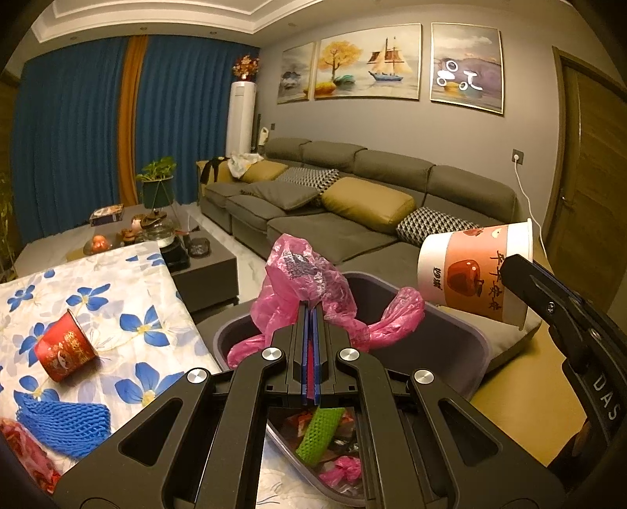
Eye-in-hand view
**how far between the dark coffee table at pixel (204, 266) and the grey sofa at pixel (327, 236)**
68.3 centimetres

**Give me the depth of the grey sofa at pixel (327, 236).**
130.5 centimetres

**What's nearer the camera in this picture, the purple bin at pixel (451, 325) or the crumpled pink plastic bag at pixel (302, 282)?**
The crumpled pink plastic bag

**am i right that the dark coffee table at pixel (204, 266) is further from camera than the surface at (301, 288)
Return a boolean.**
True

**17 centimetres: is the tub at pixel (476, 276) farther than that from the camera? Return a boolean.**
False

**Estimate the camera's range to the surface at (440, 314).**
24.1 centimetres

